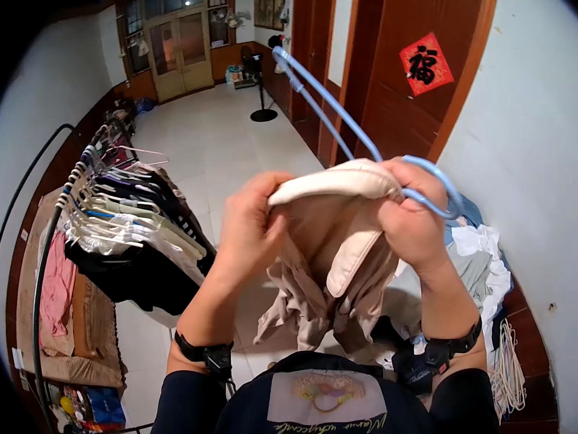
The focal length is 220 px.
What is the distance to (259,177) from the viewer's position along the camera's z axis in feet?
0.707

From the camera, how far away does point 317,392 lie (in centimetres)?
22.1

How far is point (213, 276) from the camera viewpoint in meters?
0.221

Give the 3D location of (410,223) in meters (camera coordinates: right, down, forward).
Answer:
(0.101, 0.004, 0.166)

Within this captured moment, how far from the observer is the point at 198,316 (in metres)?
0.237

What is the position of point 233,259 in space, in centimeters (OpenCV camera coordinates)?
(-5.3, 4.0, 20.7)

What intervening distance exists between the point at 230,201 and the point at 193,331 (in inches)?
7.03

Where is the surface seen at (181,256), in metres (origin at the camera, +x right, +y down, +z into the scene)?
(-0.298, 0.104, 0.555)

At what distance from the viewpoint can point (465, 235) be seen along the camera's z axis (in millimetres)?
643

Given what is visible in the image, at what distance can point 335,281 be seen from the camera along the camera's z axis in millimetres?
233

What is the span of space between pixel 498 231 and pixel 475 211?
0.470 feet

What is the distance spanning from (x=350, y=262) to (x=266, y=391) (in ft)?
0.649

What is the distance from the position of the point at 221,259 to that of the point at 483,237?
0.907 meters

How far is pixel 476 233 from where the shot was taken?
634 millimetres

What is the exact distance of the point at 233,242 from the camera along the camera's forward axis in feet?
0.677

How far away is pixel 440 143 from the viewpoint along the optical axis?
0.822 metres

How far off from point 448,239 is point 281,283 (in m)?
0.664

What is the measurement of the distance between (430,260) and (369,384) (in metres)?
0.197
